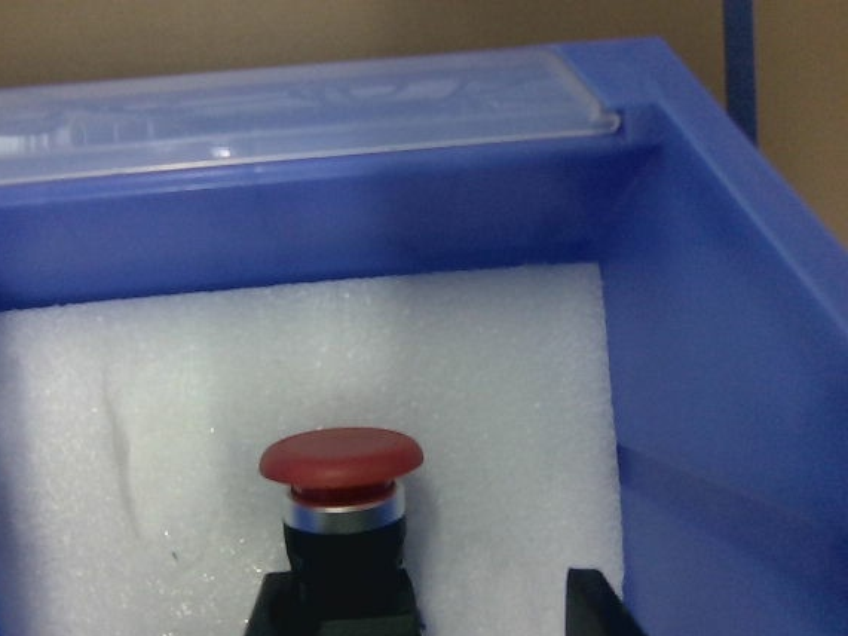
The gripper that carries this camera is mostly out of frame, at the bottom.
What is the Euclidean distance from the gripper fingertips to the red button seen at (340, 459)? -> Around 1.6 inches
